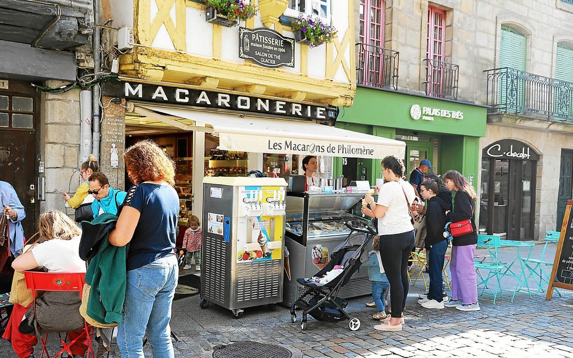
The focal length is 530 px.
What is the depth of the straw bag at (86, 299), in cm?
388.7
